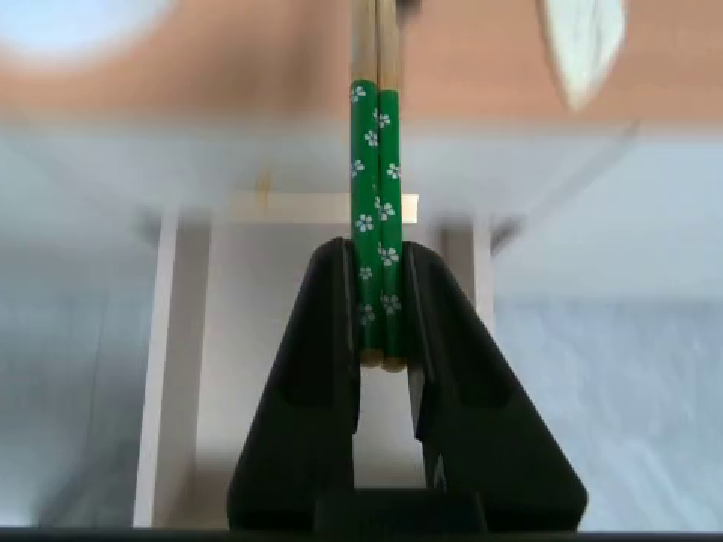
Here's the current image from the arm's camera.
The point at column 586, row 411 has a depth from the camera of 97.1 cm.
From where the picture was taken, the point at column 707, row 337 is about 98.4 cm away.
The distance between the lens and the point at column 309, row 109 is 27.1 cm.
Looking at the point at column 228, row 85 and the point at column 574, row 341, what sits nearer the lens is the point at column 228, row 85.
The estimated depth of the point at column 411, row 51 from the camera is 28.0 cm.
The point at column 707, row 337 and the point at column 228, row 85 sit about 106.2 cm from each other.
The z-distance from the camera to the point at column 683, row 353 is 98.5 cm.
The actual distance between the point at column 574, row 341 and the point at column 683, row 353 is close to 21.8 cm.
